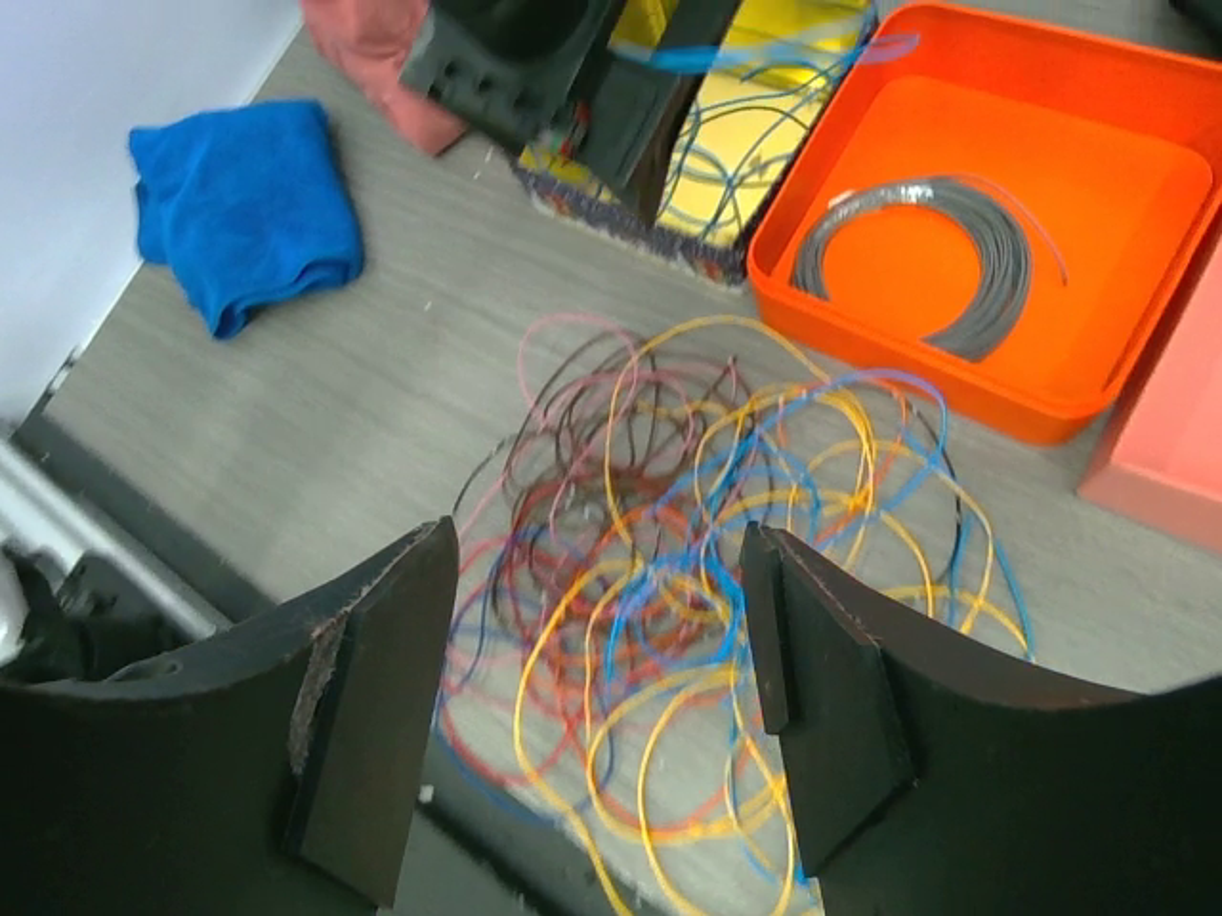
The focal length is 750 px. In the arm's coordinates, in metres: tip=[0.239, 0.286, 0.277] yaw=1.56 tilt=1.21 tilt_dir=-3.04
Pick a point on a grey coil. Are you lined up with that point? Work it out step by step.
Grey coil: at (990, 315)
Where the gripper would land if it went straight down: (757, 645)
Gap right in the image ≈ 0.132 m
Gap up in the image ≈ 0.163 m
Image right, in the arm's axes = (cos(yaw), sin(yaw)) = (cos(1.56), sin(1.56)) = (0.011, 1.000)
Image up, in the arm's axes = (-sin(yaw), cos(yaw)) = (-1.000, 0.011)
Move = gap right × image right + gap up × image up = 0.132 × (0.011, 1.000) + 0.163 × (-1.000, 0.011) = (-0.162, 0.134) m
New position = tip + move = (0.239, 0.286) + (-0.162, 0.134) = (0.077, 0.420) m
Distance to move = √((-0.162)² + 0.134²) = 0.210 m
Lined up (within 0.02 m)? 0.210 ≥ 0.02, so no
